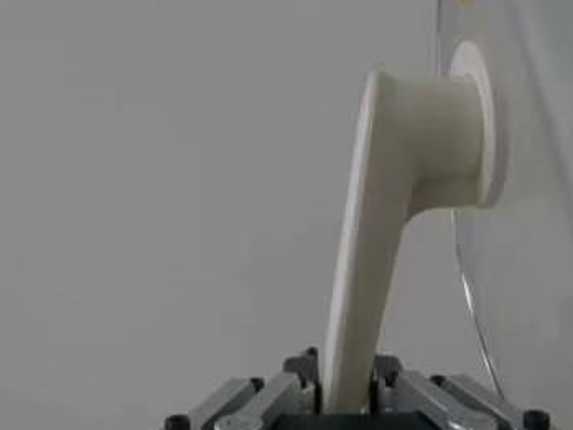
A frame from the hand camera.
Depth of the surface at (60, 330) from the viewer? A rough figure will do.

The surface at (60, 330) sits about 0.52 m away.

Find out if the surface at (137, 279) is farther than 0.4 m from the camera
(Y/N)

Y

Give me the depth of the surface at (50, 343). A rough figure will do.

It's about 0.52 m away.

Work out how far the surface at (298, 327) is from the camera's viewpoint. A rough figure will do.

The surface at (298, 327) sits about 0.51 m away.

How far is it from the surface at (55, 112) over to the surface at (298, 327)? A rough figure will do.

About 0.31 m, straight-line.

Find the depth of the surface at (107, 271). A rough figure will do.

Estimated at 0.52 m.

Please report the distance between the lens and the surface at (9, 23). A rough figure will do.

Depth: 0.55 m.

